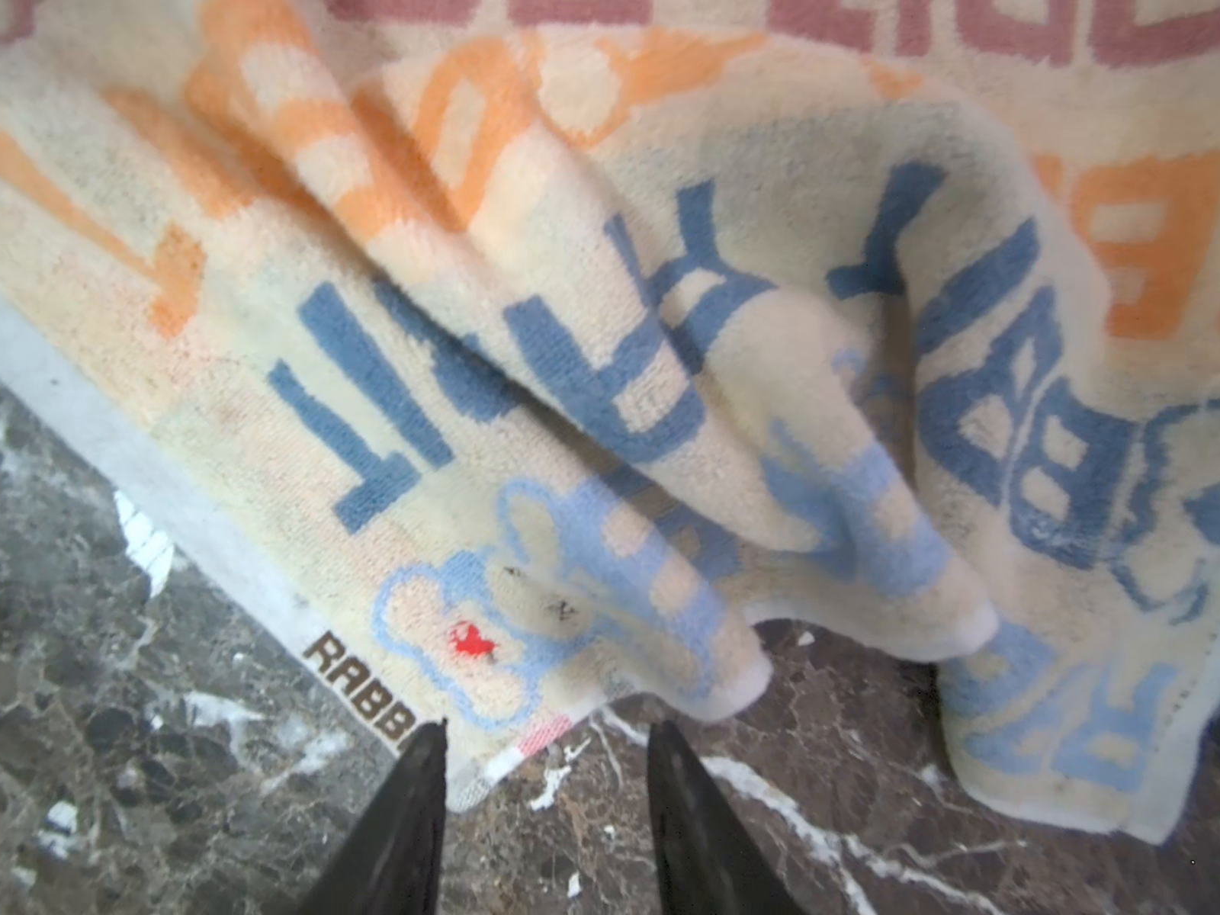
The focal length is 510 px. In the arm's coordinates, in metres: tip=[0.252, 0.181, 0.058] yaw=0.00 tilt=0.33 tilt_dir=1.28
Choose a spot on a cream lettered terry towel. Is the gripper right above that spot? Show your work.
Cream lettered terry towel: pixel (573, 348)
Going straight down, the gripper lands at: (524, 626)
Gap right in the image ≈ 0.008 m
Gap up in the image ≈ 0.069 m
Image right, in the arm's axes = (cos(yaw), sin(yaw)) = (cos(0.00), sin(0.00)) = (1.000, 0.000)
Image up, in the arm's axes = (-sin(yaw), cos(yaw)) = (0.000, 1.000)
Move = gap right × image right + gap up × image up = 0.008 × (1.000, 0.000) + 0.069 × (0.000, 1.000) = (0.008, 0.069) m
New position = tip + move = (0.252, 0.181) + (0.008, 0.069) = (0.260, 0.250) m
Distance to move = √(0.008² + 0.069²) = 0.069 m
Lined up (within 0.02 m)? 0.069 ≥ 0.02, so no
